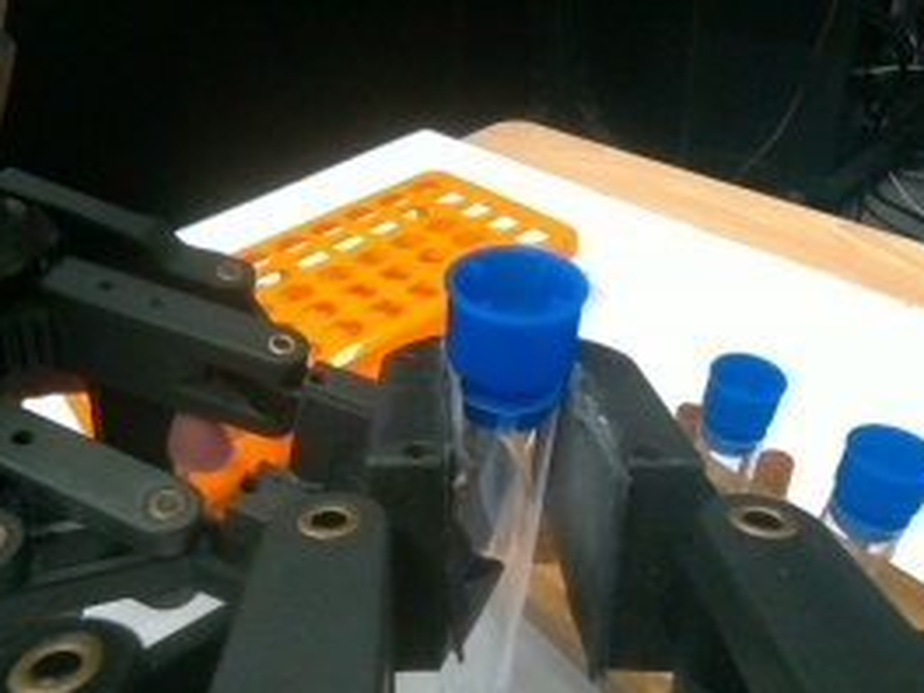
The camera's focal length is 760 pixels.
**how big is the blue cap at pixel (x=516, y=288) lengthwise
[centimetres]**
End to end, the blue cap at pixel (x=516, y=288) spans about 1.9 centimetres.

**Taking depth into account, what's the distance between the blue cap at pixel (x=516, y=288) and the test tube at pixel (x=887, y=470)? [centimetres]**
Taking depth into account, the blue cap at pixel (x=516, y=288) and the test tube at pixel (x=887, y=470) are 10.0 centimetres apart.

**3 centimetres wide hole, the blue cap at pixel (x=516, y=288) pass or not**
yes

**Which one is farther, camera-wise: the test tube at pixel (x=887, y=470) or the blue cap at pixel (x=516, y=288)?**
Between the test tube at pixel (x=887, y=470) and the blue cap at pixel (x=516, y=288), the one lying at greater depth is the test tube.

